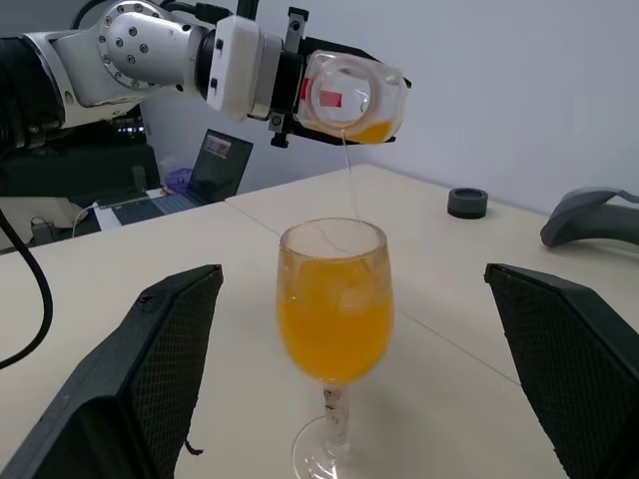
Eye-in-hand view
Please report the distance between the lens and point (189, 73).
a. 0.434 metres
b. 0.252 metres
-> b
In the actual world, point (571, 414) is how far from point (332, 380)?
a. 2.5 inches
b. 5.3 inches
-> b
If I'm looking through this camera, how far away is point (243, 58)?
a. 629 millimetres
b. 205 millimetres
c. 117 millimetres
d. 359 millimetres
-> b
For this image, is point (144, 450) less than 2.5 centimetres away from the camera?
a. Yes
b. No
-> b
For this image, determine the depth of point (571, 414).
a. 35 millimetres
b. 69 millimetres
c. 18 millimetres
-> b
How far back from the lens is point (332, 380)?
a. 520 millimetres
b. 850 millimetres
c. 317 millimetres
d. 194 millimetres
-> d
